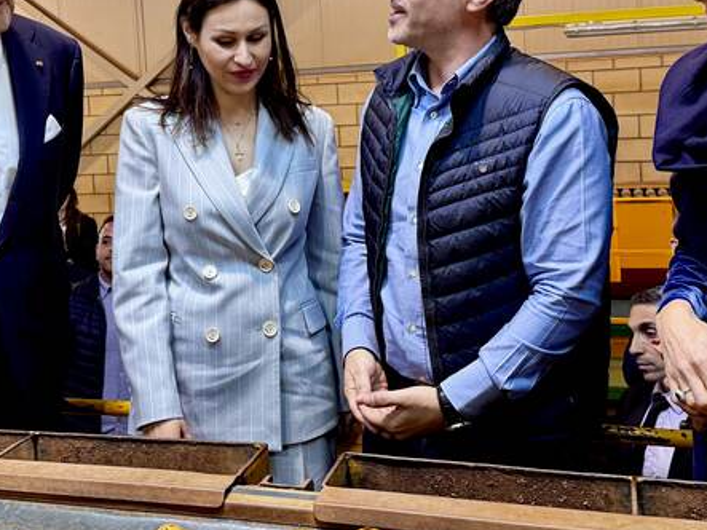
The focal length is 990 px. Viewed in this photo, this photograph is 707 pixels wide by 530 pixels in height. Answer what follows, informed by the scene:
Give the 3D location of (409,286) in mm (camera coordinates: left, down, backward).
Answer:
(-105, 39, -1875)

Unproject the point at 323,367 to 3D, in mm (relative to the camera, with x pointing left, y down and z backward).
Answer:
(64, 214, -2104)

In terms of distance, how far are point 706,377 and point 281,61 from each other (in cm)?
109

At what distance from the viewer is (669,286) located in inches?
63.7

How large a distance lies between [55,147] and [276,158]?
481 millimetres

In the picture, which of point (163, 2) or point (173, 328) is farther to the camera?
point (163, 2)

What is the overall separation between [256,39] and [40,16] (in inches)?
242

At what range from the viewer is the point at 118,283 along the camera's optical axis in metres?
2.06

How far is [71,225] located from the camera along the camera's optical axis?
16.1ft

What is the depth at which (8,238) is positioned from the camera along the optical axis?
6.58ft

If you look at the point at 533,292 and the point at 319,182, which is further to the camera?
the point at 319,182

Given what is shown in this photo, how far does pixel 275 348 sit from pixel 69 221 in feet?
10.3

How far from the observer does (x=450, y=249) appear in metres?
1.81

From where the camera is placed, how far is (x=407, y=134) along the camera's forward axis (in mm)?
1925

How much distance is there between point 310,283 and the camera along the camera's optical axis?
2.14 metres

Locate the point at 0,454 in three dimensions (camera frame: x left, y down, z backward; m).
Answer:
(0.52, 0.28, -1.48)

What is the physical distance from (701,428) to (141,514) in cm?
87

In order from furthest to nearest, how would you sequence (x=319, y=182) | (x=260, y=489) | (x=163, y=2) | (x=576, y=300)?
(x=163, y=2), (x=319, y=182), (x=576, y=300), (x=260, y=489)

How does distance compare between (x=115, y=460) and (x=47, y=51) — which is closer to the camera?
(x=115, y=460)

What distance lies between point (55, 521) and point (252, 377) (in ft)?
2.32

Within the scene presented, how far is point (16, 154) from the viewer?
2.03 meters

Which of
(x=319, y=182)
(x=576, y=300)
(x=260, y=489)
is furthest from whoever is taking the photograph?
(x=319, y=182)

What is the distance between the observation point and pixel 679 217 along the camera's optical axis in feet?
5.47
